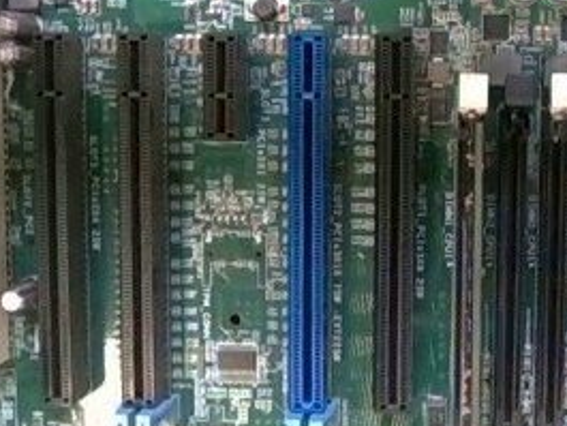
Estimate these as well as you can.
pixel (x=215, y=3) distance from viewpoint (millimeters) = 210
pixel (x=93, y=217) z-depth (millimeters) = 219
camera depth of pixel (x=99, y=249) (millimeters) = 219
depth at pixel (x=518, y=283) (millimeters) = 199
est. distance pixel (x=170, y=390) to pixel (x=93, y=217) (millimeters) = 48
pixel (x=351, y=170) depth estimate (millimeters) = 207
